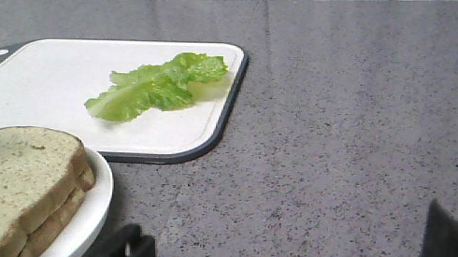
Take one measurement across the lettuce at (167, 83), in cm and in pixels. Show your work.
Physical span ≈ 14.9 cm
Edge pixels: (86, 106), (227, 68)
Span in pixels = sqrt((227 - 86)^2 + (106 - 68)^2) = 146 px
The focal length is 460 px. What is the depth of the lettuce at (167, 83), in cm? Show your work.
Depth = focal length * physical span / span in pixels = 460 * 14.9 / 146 = 46.9 cm
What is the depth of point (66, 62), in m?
0.578
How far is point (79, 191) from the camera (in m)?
0.366
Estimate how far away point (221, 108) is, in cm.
47.9
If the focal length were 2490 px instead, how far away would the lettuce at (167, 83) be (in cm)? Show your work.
Depth = focal length * physical span / span in pixels = 2490 * 14.9 / 146 = 254.1 cm
